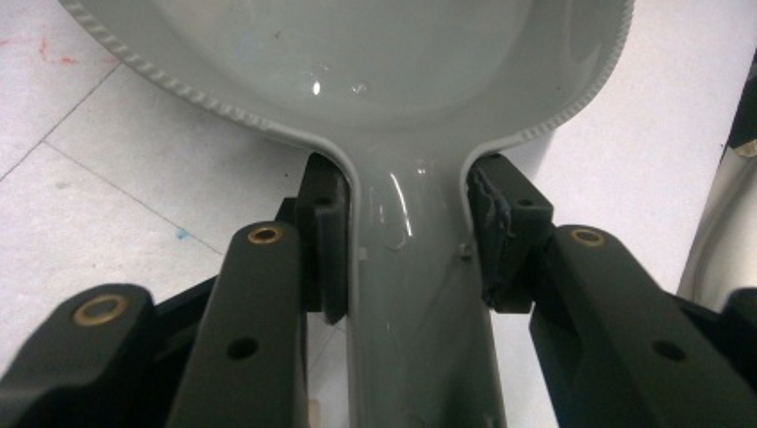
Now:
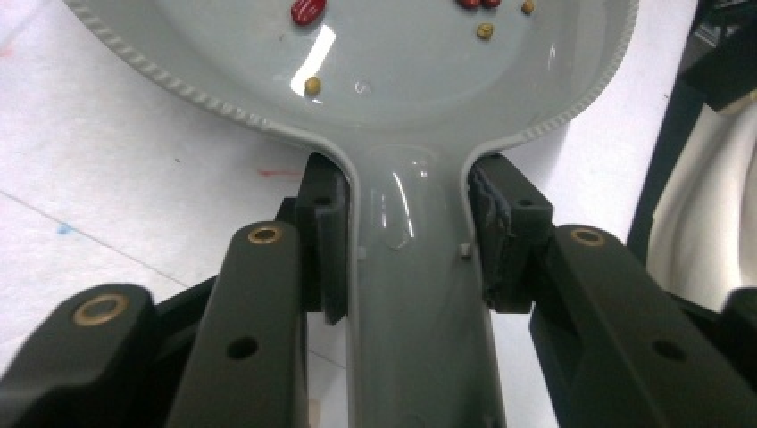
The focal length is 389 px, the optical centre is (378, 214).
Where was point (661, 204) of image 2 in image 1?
hidden
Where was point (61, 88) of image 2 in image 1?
hidden
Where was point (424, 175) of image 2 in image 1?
moved
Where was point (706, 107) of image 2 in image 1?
[729, 147]
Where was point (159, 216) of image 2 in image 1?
hidden
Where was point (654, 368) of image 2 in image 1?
on the gripper
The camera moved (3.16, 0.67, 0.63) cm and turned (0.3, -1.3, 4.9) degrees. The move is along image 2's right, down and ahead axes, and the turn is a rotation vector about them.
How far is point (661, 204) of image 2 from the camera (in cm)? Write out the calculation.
Same point in image 1: hidden, so can't triangulate
Depth ≈ 25.2 cm
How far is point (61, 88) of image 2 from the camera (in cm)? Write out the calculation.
Same point in image 1: hidden, so can't triangulate
Depth ≈ 10.8 cm
